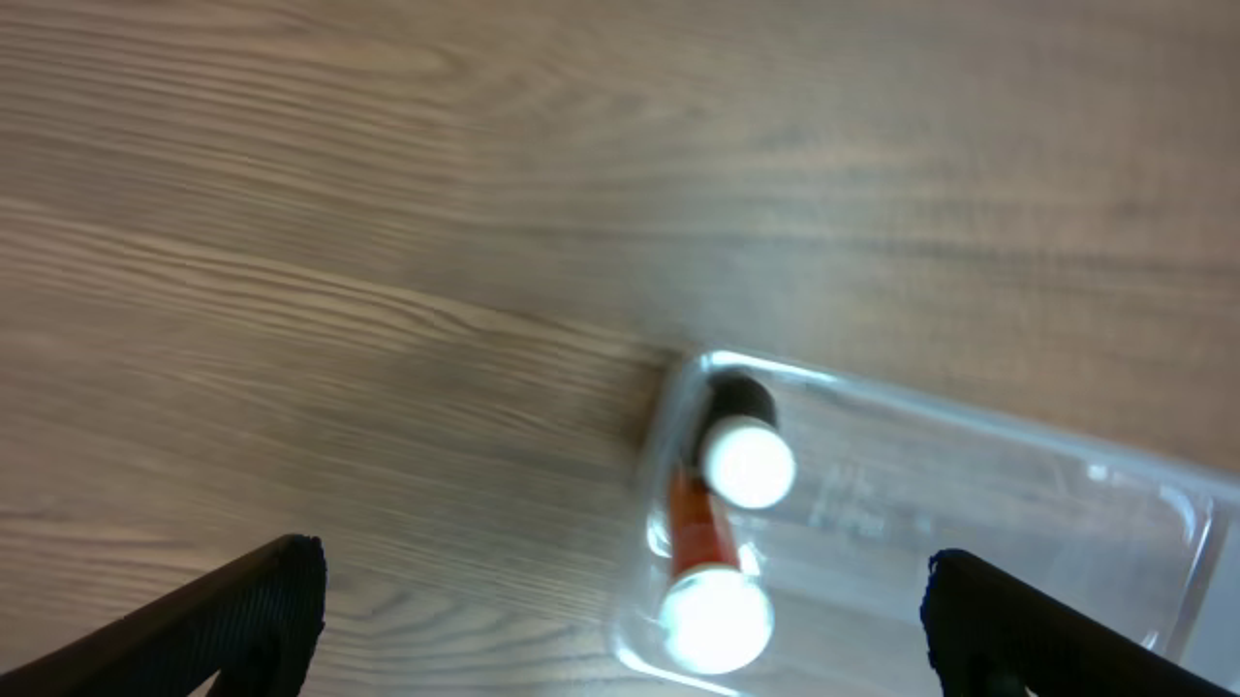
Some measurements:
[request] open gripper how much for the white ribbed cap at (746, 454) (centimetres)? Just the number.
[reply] 3.5
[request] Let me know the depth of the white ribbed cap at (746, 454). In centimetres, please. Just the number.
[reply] 21.9
